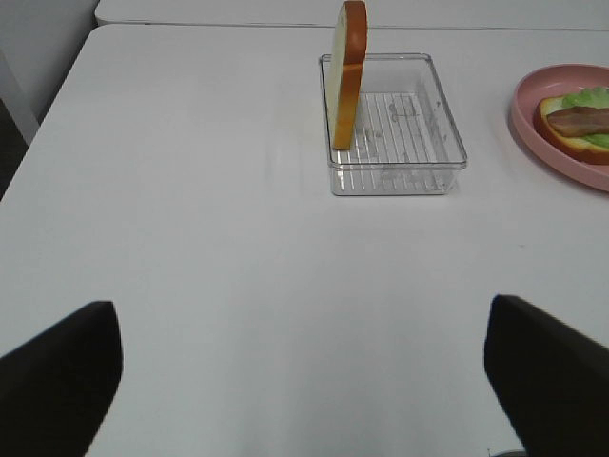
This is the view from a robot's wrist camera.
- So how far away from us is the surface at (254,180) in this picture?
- It's 49.2 cm away.
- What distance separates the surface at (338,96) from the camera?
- Roughly 47.3 cm.
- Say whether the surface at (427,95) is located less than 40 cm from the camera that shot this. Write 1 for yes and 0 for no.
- 0
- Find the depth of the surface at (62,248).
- It's about 43.2 cm away.
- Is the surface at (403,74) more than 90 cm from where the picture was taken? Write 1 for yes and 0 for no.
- 0
